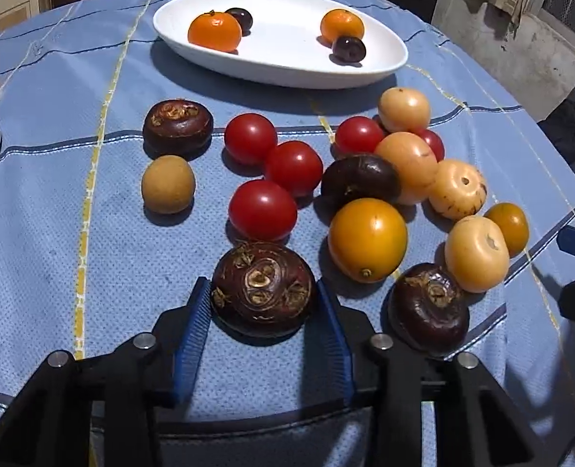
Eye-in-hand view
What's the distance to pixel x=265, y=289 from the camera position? Roughly 11.1 centimeters.
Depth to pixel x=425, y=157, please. Roughly 14.6 centimeters.
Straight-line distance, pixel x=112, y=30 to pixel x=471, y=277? Roughly 43.3 centimeters.
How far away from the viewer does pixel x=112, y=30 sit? Roughly 25.4 centimeters.
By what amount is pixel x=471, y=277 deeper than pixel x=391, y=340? Roughly 5.4 centimeters.
